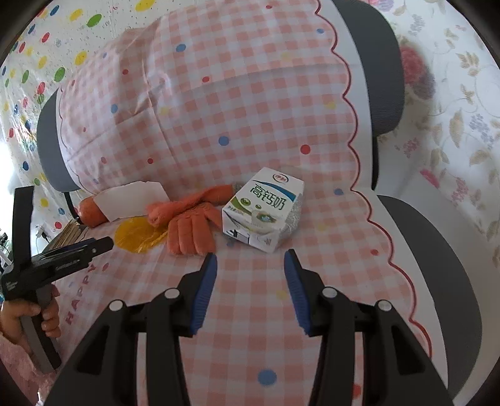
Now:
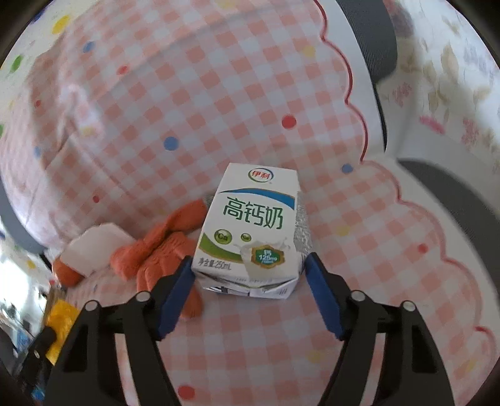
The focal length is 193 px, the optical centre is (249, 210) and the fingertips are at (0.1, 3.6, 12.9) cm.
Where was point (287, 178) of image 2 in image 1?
[296, 184]
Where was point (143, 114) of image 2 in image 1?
[211, 115]
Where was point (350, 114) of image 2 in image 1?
[350, 154]
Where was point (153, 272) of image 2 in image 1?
[184, 223]
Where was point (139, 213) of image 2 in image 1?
[180, 182]
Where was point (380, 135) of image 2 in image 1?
[370, 175]
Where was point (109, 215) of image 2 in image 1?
[156, 176]
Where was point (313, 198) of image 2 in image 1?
[308, 204]
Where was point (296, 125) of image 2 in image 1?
[310, 153]
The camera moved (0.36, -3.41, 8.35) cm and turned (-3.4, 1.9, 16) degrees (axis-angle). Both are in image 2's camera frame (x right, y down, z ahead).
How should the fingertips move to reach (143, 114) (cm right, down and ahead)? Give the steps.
Match in image 1: (211, 115)
Lens distortion: too large to triangulate
Estimated depth ≈ 14.3 cm
Right of the camera ≈ -9.9 cm
Down from the camera ≈ -8.9 cm
From the fingertips = (right, down, depth) - fingertips = (-9.9, -8.9, 14.3) - (0.1, 3.6, 12.9) = (-10.0, -12.5, 1.4) cm
Is that point where the fingertips would close? no
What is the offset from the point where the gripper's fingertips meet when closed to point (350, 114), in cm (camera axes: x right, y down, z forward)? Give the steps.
Match in image 1: (350, 154)
Lens distortion: too large to triangulate
Estimated depth ≈ 16.4 cm
Right of the camera ≈ 10.6 cm
Down from the camera ≈ -10.1 cm
From the fingertips = (right, down, depth) - fingertips = (10.6, -10.1, 16.4) - (0.1, 3.6, 12.9) = (10.5, -13.7, 3.5) cm
Is that point where the fingertips would close? no
